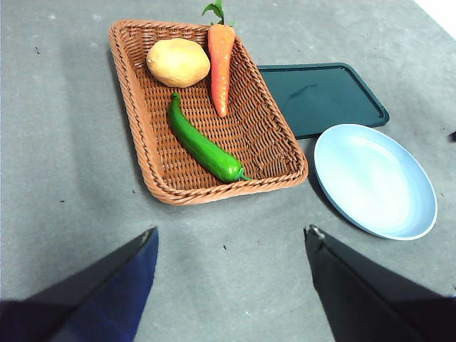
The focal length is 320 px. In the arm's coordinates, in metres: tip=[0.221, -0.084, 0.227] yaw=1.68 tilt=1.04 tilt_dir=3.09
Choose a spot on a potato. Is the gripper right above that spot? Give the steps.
Potato: pixel (179, 62)
Going straight down, the gripper lands at: (171, 341)
Error right in the image ≈ -0.035 m, after correcting for the viewing angle (in raw pixels, the point is right of the landing spot)
Error up in the image ≈ 0.311 m
Image right, in the arm's axes = (cos(yaw), sin(yaw)) = (cos(1.68), sin(1.68)) = (-0.109, 0.994)
Image up, in the arm's axes = (-sin(yaw), cos(yaw)) = (-0.994, -0.109)
Move = error right × image right + error up × image up = -0.035 × (-0.109, 0.994) + 0.311 × (-0.994, -0.109) = (-0.305, -0.069) m
Target = tip + move = (0.221, -0.084) + (-0.305, -0.069) = (-0.084, -0.153) m
Length of the move = √((-0.305)² + (-0.069)²) = 0.313 m
Lined up (within 0.02 m)? 0.313 ≥ 0.02, so no
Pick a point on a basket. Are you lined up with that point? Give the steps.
Basket: pixel (142, 135)
Going straight down, the gripper lands at: (171, 341)
Error right in the image ≈ -0.059 m
Error up in the image ≈ 0.180 m
Image right, in the arm's axes = (cos(yaw), sin(yaw)) = (cos(1.68), sin(1.68)) = (-0.109, 0.994)
Image up, in the arm's axes = (-sin(yaw), cos(yaw)) = (-0.994, -0.109)
Move = error right × image right + error up × image up = -0.059 × (-0.109, 0.994) + 0.180 × (-0.994, -0.109) = (-0.172, -0.078) m
Target = tip + move = (0.221, -0.084) + (-0.172, -0.078) = (0.049, -0.162) m
Length of the move = √((-0.172)² + (-0.078)²) = 0.189 m
Lined up (within 0.02 m)? 0.189 ≥ 0.02, so no
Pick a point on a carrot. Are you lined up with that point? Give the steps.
Carrot: pixel (219, 68)
Going straight down, the gripper lands at: (171, 341)
Error right in the image ≈ 0.022 m
Error up in the image ≈ 0.337 m
Image right, in the arm's axes = (cos(yaw), sin(yaw)) = (cos(1.68), sin(1.68)) = (-0.109, 0.994)
Image up, in the arm's axes = (-sin(yaw), cos(yaw)) = (-0.994, -0.109)
Move = error right × image right + error up × image up = 0.022 × (-0.109, 0.994) + 0.337 × (-0.994, -0.109) = (-0.337, -0.015) m
Target = tip + move = (0.221, -0.084) + (-0.337, -0.015) = (-0.116, -0.099) m
Length of the move = √((-0.337)² + (-0.015)²) = 0.337 m
Lined up (within 0.02 m)? 0.337 ≥ 0.02, so no
